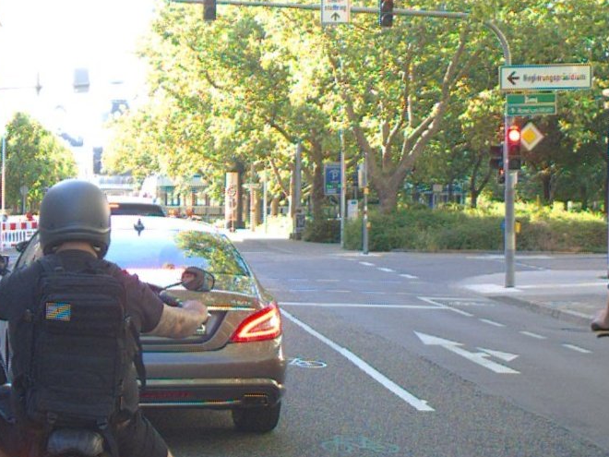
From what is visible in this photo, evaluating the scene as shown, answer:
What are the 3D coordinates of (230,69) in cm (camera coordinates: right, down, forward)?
(-357, -727, 7144)

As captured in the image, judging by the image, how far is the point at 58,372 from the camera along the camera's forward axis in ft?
15.8

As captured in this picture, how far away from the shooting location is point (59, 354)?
15.8ft

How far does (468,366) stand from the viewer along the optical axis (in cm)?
1527

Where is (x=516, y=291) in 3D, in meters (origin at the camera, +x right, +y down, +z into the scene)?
(4.04, 1.15, 29.30)

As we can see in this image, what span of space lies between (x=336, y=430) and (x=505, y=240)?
43152 millimetres

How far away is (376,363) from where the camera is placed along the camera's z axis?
49.9 feet

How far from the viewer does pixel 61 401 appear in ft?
16.0

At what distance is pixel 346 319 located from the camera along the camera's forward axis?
21.2 meters

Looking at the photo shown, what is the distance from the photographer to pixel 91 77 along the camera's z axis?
51397mm

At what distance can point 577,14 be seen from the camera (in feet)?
171

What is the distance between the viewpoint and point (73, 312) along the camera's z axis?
15.6 feet

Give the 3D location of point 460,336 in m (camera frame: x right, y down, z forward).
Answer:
(1.94, 1.28, 18.98)
